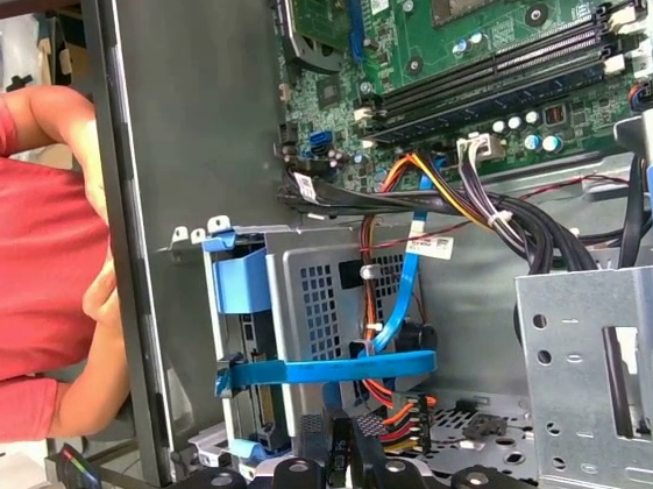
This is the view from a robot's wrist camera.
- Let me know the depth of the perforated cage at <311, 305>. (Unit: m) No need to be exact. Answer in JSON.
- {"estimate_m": 0.24}
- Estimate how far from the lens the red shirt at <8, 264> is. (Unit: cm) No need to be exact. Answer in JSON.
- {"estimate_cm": 64}
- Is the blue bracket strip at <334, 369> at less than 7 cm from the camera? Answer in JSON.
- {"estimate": false}
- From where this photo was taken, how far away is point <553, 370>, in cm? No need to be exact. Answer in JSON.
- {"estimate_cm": 13}
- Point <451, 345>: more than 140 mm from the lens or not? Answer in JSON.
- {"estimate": true}
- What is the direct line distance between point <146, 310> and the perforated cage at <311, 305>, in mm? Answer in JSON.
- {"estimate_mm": 95}
